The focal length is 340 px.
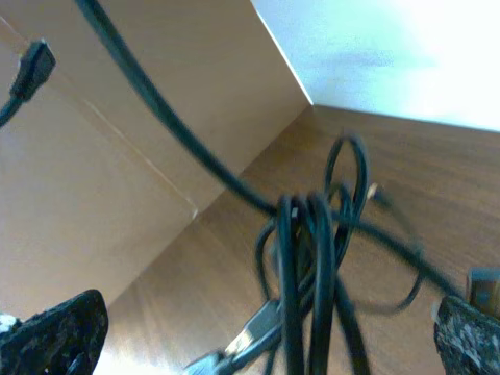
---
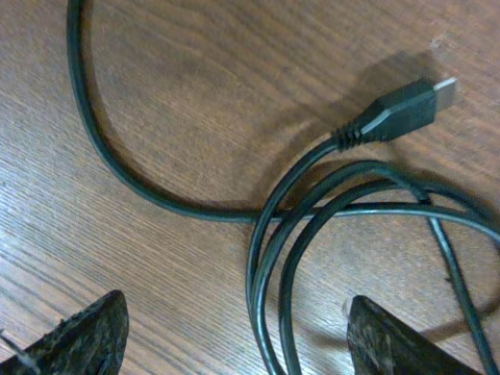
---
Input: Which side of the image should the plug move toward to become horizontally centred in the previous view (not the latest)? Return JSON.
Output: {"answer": "right"}
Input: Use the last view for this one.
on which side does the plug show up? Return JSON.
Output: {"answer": "right"}
